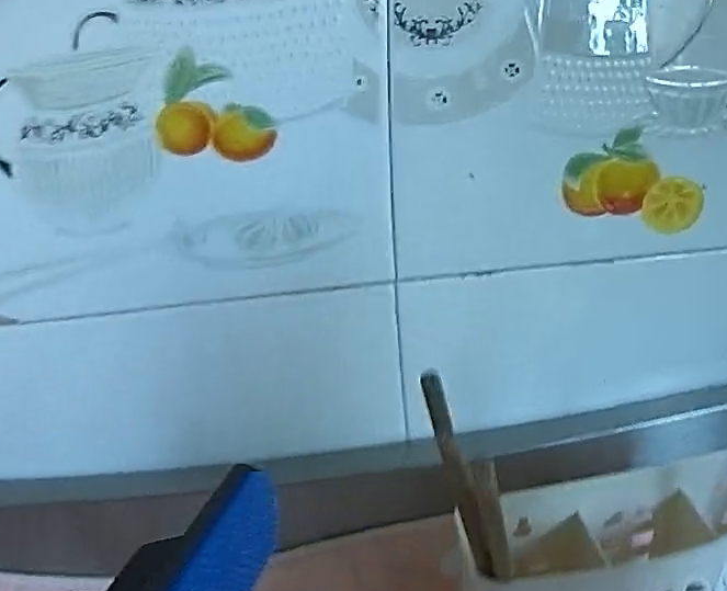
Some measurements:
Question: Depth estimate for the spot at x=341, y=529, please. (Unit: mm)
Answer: About 411 millimetres.

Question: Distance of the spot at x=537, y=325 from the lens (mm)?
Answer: 405 millimetres from the camera.

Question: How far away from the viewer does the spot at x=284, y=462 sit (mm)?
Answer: It's about 415 millimetres away.

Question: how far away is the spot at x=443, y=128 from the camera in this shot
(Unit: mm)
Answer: Roughly 355 millimetres.

